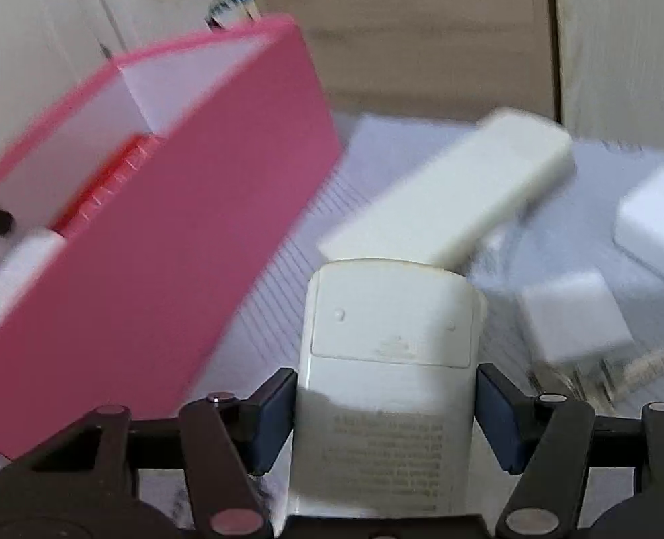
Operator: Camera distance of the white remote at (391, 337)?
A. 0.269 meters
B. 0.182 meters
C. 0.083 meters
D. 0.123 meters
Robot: D.
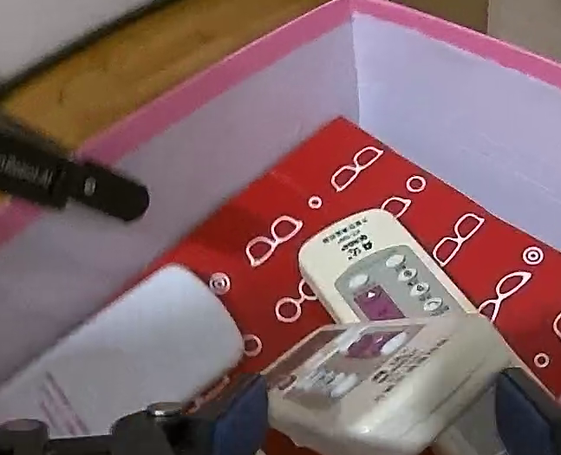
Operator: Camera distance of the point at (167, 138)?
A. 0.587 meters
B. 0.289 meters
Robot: B.
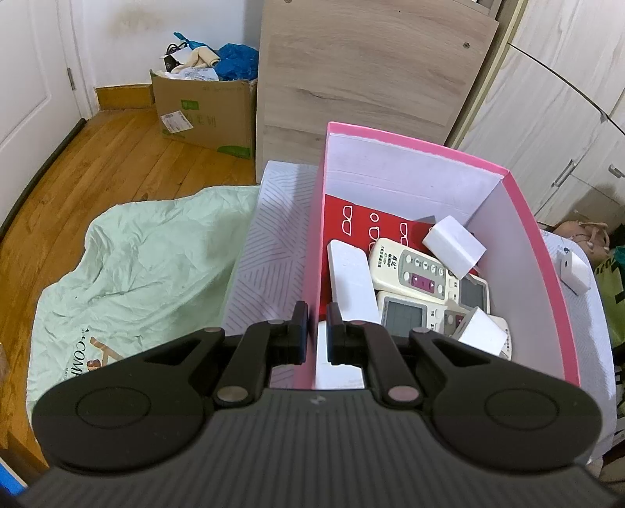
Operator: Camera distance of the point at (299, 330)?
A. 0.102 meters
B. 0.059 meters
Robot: A.
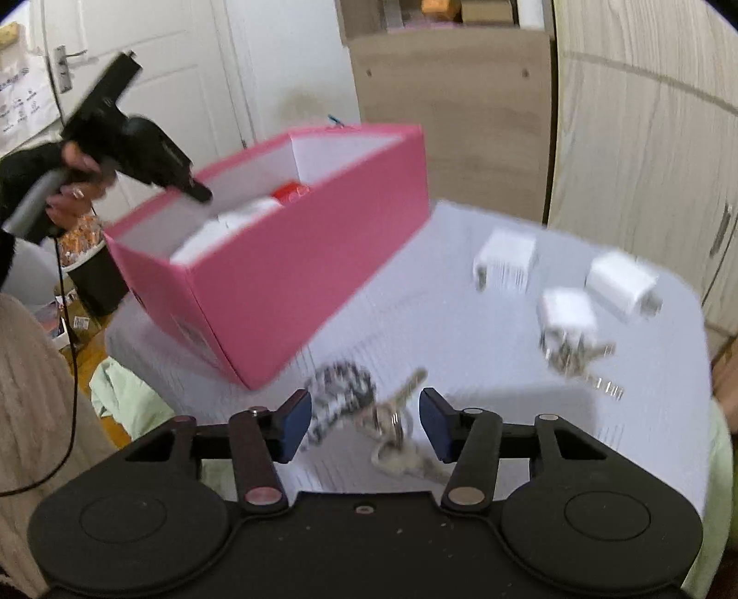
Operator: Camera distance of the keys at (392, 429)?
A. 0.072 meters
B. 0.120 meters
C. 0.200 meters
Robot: C.
